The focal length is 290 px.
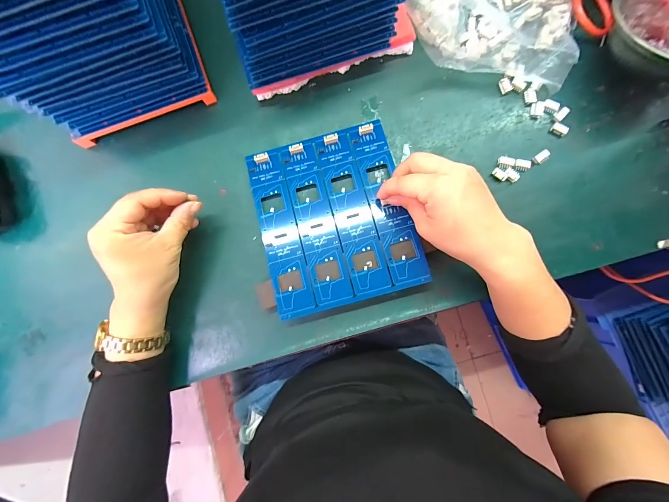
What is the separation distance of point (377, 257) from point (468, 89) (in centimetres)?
22.2

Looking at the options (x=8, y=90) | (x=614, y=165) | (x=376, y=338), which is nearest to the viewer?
(x=8, y=90)

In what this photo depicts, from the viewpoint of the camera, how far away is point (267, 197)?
321 millimetres

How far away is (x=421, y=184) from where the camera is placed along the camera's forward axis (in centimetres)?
23.9

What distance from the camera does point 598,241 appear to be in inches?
12.16

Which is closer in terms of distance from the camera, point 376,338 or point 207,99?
point 207,99

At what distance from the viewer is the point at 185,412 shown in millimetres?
921

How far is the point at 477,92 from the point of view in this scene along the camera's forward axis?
1.080 feet

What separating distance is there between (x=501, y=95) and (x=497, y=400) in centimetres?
111.2

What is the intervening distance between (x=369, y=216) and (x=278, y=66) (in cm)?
18.6

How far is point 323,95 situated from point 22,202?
0.377m

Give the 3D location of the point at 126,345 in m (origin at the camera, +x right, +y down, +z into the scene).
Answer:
(-0.191, 0.087, 0.264)

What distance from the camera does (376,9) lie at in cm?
27.9

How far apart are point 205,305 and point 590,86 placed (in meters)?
0.500

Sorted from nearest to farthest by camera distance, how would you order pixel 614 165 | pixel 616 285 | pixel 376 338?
pixel 614 165 → pixel 376 338 → pixel 616 285

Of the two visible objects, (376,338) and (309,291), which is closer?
(309,291)

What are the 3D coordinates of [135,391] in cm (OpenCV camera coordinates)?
(-19.3, 13.7, 28.0)

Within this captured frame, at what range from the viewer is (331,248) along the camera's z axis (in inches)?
11.99

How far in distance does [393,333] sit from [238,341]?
22.3cm

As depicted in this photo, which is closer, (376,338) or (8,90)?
(8,90)

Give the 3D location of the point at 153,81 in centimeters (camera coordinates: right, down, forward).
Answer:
(-18.8, -17.6, 29.8)

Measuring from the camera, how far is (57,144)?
1.138ft

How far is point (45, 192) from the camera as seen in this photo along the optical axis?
0.348m
